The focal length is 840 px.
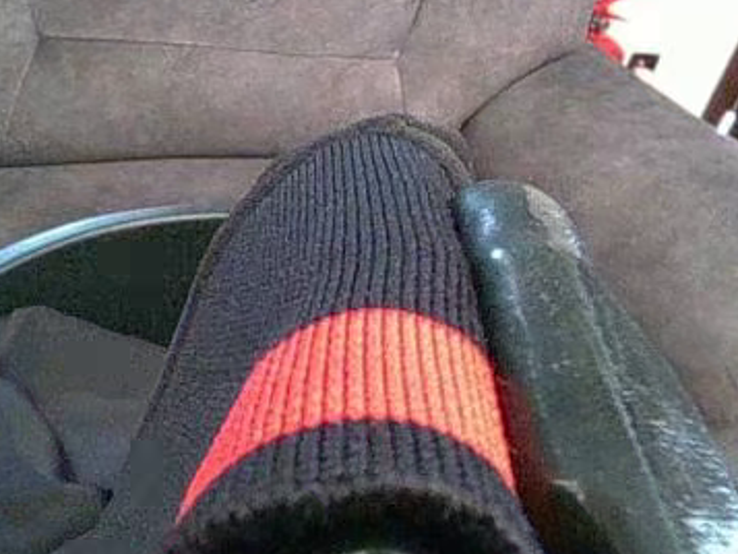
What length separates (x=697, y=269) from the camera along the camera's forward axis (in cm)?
83.6

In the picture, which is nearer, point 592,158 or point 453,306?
point 453,306

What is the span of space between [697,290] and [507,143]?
31.4 cm

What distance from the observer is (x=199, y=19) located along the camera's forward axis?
0.90m

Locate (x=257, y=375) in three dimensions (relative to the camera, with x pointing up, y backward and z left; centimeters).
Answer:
(-0.8, -6.6, 0.9)

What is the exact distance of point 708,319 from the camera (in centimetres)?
80.8

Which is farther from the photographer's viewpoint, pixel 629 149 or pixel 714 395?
pixel 629 149

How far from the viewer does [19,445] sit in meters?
0.20

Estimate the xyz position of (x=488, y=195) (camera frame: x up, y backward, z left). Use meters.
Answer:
(0.008, -0.088, -0.012)

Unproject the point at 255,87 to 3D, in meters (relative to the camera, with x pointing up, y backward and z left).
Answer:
(0.213, -0.941, 0.129)

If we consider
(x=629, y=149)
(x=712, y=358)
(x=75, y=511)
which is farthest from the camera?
(x=629, y=149)

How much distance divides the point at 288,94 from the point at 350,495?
93.0cm

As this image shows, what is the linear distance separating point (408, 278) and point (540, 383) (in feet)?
0.04

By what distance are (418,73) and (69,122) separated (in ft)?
1.38

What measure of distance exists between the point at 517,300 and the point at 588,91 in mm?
1047

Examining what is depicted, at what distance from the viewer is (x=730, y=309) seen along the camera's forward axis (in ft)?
2.64

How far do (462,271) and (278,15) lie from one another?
3.006 feet

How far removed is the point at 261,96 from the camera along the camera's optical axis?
947mm

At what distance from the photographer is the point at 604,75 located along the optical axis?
109.2 centimetres

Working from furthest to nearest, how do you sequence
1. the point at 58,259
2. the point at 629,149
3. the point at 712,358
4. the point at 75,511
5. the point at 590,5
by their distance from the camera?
the point at 590,5
the point at 629,149
the point at 712,358
the point at 58,259
the point at 75,511

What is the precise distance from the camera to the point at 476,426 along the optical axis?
0.07 metres

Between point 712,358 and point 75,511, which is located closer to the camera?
point 75,511

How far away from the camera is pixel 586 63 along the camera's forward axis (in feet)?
3.69
